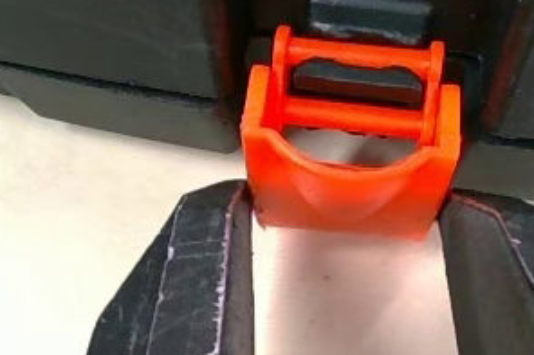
gripper opening for the orange latch located at (298,190) (centimeters): 2.7
the orange latch located at (298,190) observed depth (centimeters): 9.4
